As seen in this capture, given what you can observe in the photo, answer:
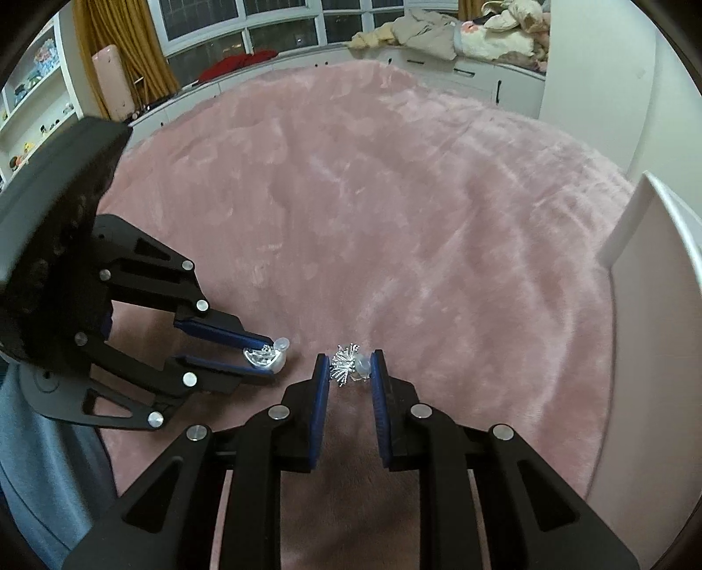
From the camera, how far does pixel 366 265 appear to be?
19.0 centimetres

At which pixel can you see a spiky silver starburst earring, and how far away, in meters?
(345,364), 0.149 meters

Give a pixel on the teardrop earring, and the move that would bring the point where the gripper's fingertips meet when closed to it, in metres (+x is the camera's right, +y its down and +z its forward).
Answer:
(263, 358), offset (-0.050, 0.001, 0.014)

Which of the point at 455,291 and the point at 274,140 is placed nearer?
the point at 455,291

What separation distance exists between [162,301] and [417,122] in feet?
1.196

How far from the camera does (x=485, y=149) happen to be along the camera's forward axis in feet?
0.841

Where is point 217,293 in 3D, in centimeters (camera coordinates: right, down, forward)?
(-10.3, 0.2, 19.0)

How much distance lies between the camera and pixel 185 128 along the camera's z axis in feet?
1.165

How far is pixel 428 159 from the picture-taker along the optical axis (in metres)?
0.253

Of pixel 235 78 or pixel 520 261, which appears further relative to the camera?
pixel 235 78

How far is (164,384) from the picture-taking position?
9.9 cm

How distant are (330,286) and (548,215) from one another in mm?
202

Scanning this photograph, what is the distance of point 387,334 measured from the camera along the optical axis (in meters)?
0.160

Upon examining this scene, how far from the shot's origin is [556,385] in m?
0.119

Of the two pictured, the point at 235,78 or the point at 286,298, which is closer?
the point at 286,298

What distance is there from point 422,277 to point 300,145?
235 mm

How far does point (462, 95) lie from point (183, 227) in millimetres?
566

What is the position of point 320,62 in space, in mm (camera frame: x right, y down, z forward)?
(-206, -1545, 1311)

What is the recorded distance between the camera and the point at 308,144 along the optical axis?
11.59 inches
